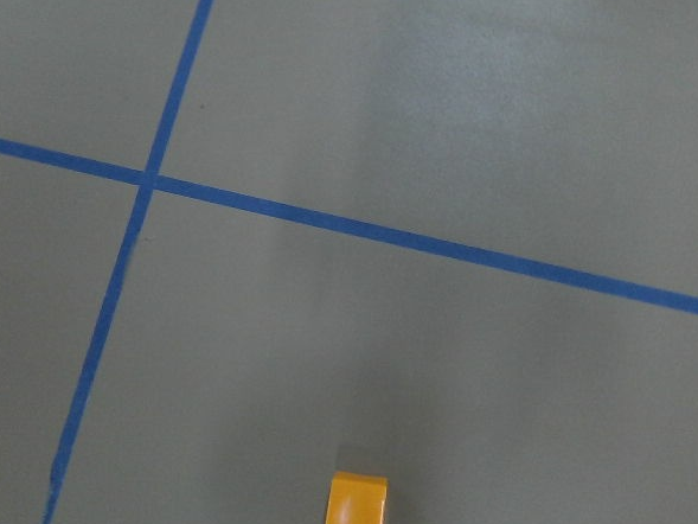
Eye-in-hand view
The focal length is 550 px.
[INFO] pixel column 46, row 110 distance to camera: 0.38 m
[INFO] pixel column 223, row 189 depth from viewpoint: 0.36 m
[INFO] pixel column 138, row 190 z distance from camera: 0.37 m
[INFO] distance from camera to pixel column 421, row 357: 0.34 m
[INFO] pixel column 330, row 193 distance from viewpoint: 0.36 m
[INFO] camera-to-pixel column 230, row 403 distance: 0.34 m
